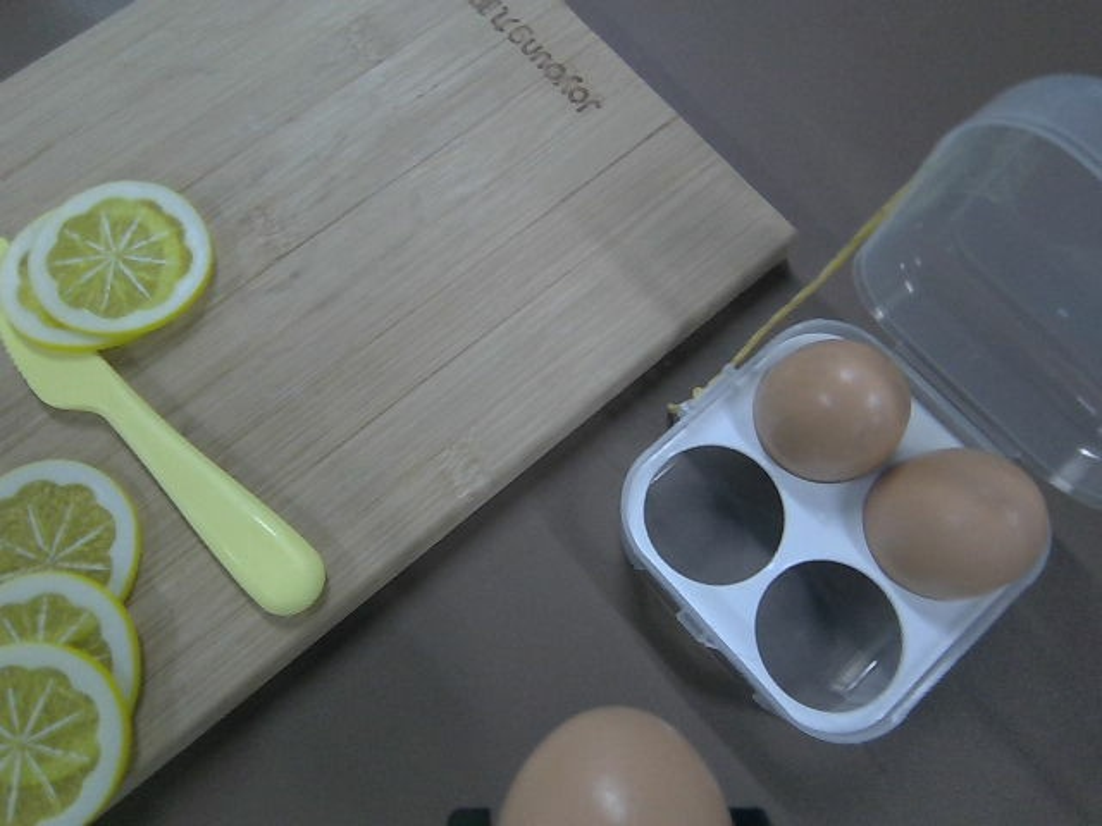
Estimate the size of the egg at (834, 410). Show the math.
Actual size ≈ 4.4 cm
Opposite edges: (753, 410), (910, 410)
Size in pixels = 910 − 753 = 157 px
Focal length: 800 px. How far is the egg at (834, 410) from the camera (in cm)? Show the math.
Distance = focal length × actual size ÷ size in pixels = 800 × 4.4 ÷ 157 = 22.4 cm
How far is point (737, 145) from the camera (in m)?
0.32
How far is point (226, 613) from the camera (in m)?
0.25
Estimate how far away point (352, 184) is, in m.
0.29
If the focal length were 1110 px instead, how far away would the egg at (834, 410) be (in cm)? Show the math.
Distance = focal length × actual size ÷ size in pixels = 1110 × 4.4 ÷ 157 = 31.1 cm
